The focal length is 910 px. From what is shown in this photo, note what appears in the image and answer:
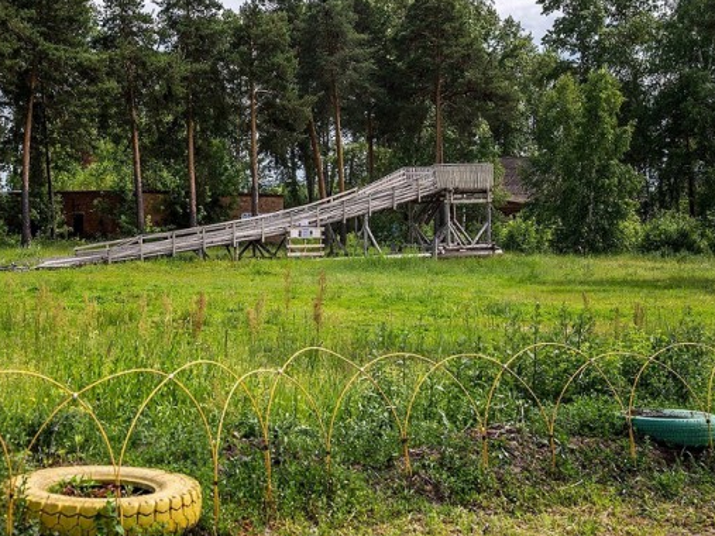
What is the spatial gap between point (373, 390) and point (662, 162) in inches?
2117

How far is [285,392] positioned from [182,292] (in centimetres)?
1341

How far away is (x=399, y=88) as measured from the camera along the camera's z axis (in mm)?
47679

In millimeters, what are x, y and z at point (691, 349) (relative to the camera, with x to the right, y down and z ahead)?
(3758, 913, 10429)

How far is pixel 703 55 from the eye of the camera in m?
56.2

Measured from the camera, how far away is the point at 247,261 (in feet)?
106

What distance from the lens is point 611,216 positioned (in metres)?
42.1

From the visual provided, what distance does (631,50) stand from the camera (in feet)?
191

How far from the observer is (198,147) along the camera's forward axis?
146 ft

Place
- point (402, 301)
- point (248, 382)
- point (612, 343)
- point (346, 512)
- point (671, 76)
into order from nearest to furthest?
point (346, 512), point (248, 382), point (612, 343), point (402, 301), point (671, 76)

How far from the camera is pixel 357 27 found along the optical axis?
5237 cm

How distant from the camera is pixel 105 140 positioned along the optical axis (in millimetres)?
60059

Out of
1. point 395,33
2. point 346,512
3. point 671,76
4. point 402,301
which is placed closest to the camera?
point 346,512

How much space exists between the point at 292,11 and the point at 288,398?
41147 millimetres

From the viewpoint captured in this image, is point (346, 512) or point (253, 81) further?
point (253, 81)

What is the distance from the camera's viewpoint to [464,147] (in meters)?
51.3

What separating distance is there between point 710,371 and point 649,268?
2173 cm

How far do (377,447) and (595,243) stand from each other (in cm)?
3604

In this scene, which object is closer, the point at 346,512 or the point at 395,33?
the point at 346,512

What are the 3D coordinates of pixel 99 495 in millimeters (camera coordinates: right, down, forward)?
(-1710, 1509, 5995)

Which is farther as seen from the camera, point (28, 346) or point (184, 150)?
point (184, 150)

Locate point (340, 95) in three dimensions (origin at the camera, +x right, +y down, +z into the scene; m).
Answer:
(-0.85, -8.67, 45.91)

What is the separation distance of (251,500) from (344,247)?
34291mm
